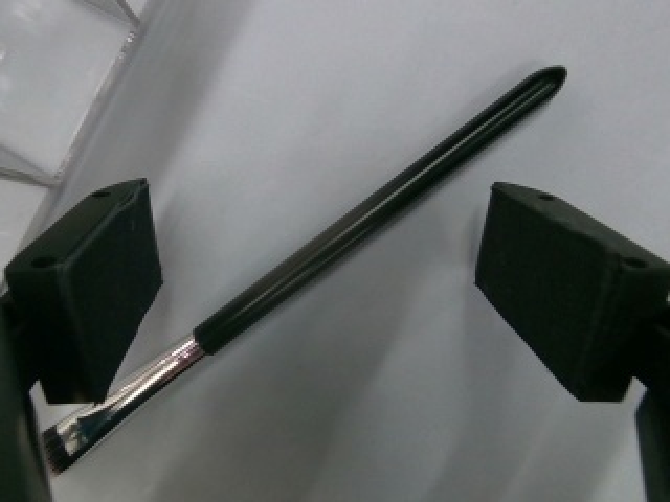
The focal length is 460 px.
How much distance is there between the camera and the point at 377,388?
0.112 metres

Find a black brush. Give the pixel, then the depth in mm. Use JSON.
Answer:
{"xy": [342, 237], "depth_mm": 105}

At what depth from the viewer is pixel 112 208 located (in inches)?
3.03

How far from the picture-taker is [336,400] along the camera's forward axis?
11.1cm

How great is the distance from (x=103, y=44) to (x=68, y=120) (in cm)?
2.0

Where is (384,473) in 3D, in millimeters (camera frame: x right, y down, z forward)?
(12, 55, 113)

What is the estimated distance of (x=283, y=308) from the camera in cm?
11.0

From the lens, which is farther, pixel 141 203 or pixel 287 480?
pixel 287 480

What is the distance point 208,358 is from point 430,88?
0.084m

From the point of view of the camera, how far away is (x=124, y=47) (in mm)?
103

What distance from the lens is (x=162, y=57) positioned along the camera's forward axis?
105mm

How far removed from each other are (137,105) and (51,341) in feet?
0.209

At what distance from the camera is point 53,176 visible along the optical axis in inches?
4.02

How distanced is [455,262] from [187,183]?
0.067 meters

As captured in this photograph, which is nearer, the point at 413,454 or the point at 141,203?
the point at 141,203

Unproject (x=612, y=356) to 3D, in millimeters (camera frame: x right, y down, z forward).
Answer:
(43, 16, 74)

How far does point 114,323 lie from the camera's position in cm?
7.5
